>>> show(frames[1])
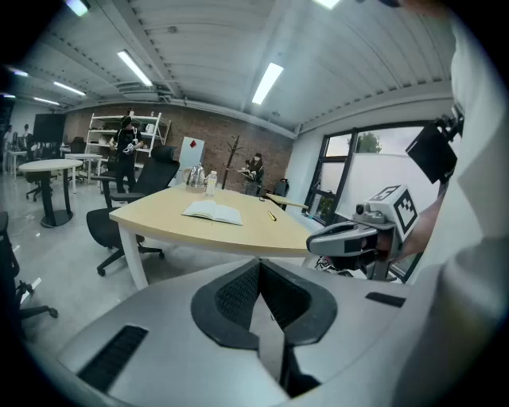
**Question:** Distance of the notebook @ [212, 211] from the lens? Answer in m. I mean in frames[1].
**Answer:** About 0.59 m.

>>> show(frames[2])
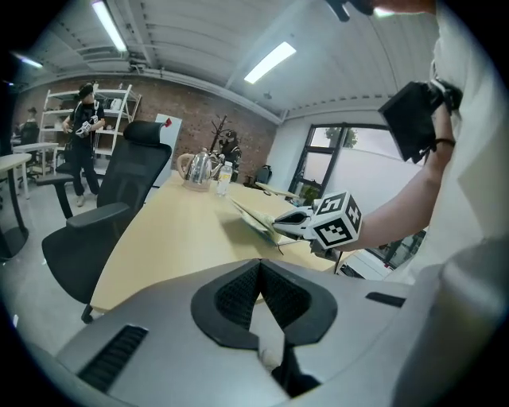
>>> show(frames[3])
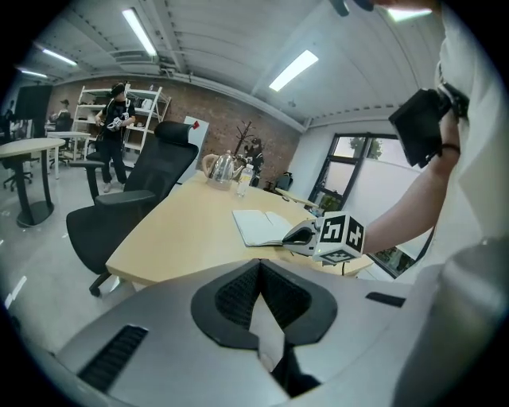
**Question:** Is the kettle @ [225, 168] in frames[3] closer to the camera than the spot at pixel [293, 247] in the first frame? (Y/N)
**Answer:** N.

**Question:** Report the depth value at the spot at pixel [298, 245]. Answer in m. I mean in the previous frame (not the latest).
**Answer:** About 0.43 m.

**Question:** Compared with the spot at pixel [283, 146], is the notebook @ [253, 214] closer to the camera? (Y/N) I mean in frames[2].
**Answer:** Y.

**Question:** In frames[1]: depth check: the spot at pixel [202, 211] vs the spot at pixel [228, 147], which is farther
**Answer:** The spot at pixel [228, 147].

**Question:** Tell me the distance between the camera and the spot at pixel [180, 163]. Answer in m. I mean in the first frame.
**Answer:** About 2.62 m.

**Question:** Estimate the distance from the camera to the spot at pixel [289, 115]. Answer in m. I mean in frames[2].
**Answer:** About 3.06 m.

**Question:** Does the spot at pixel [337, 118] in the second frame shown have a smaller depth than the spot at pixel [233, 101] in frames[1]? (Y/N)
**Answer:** Y.

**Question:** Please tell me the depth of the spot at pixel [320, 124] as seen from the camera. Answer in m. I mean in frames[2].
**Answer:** About 2.57 m.

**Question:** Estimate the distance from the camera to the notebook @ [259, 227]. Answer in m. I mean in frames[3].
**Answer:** About 0.43 m.

